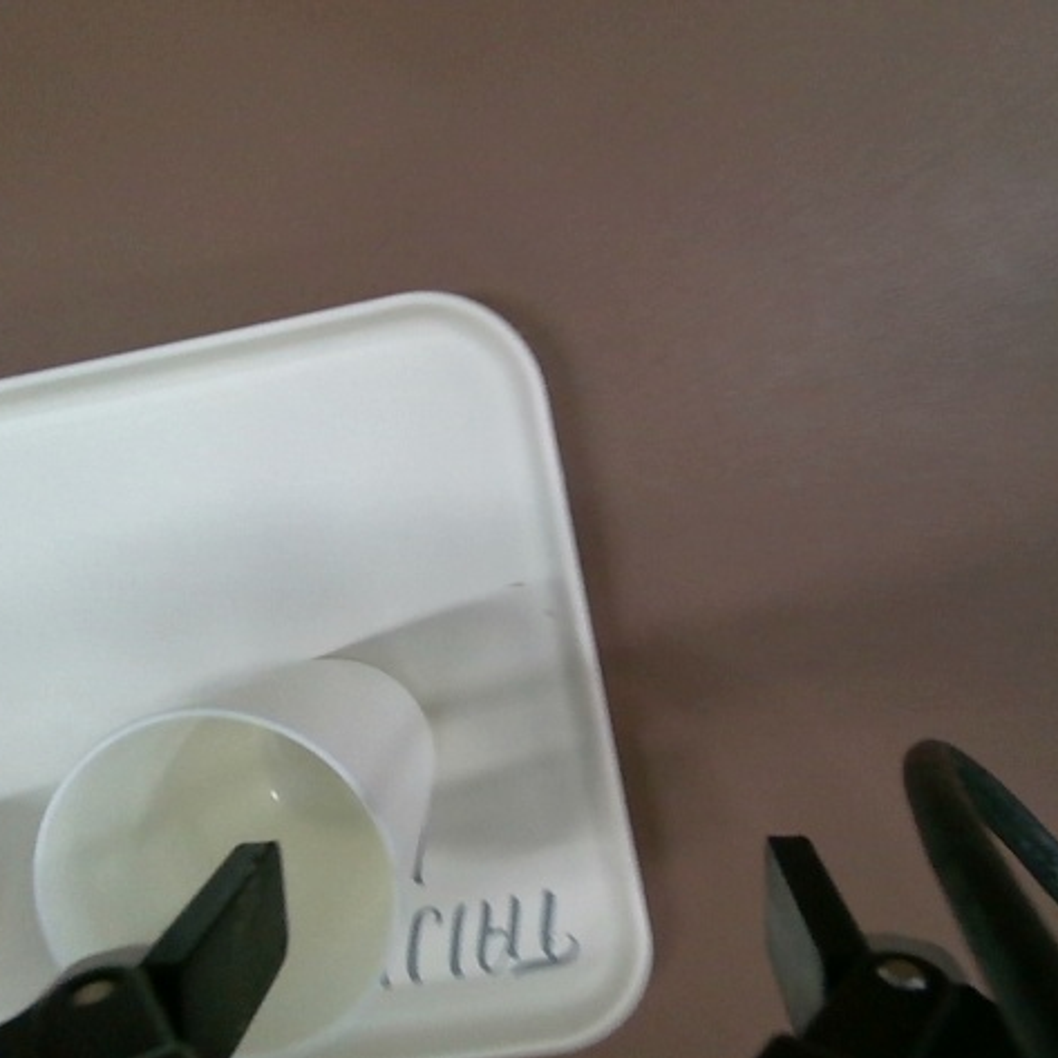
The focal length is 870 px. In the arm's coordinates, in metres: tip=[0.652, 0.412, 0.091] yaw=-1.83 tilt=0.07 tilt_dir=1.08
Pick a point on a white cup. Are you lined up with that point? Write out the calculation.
White cup: pixel (124, 826)
Where the gripper would land: (561, 716)
Error right in the picture ≈ -0.098 m
Error up in the picture ≈ -0.008 m
Picture right, in the arm's axes = (cos(yaw), sin(yaw)) = (cos(-1.83), sin(-1.83)) = (-0.256, -0.967)
Picture up, in the arm's axes = (-sin(yaw), cos(yaw)) = (0.967, -0.256)
Move = error right * picture right + error up * picture up = -0.098 * (-0.256, -0.967) + (-0.008) * (0.967, -0.256) = (0.017, 0.097) m
Goal = tip + move = (0.652, 0.412) + (0.017, 0.097) = (0.669, 0.509) m
Distance to move = sqrt(0.017^2 + 0.097^2) = 0.098 m
Lined up (within 0.02 m)? 0.098 >= 0.02, so no
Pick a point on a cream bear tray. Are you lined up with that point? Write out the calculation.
Cream bear tray: pixel (99, 542)
Where the gripper would land: (561, 716)
Error right in the picture ≈ -0.134 m
Error up in the picture ≈ 0.052 m
Picture right, in the arm's axes = (cos(yaw), sin(yaw)) = (cos(-1.83), sin(-1.83)) = (-0.256, -0.967)
Picture up, in the arm's axes = (-sin(yaw), cos(yaw)) = (0.967, -0.256)
Move = error right * picture right + error up * picture up = -0.134 * (-0.256, -0.967) + 0.052 * (0.967, -0.256) = (0.085, 0.116) m
Goal = tip + move = (0.652, 0.412) + (0.085, 0.116) = (0.737, 0.528) m
Distance to move = sqrt(0.085^2 + 0.116^2) = 0.144 m
Lined up (within 0.02 m)? 0.144 >= 0.02, so no
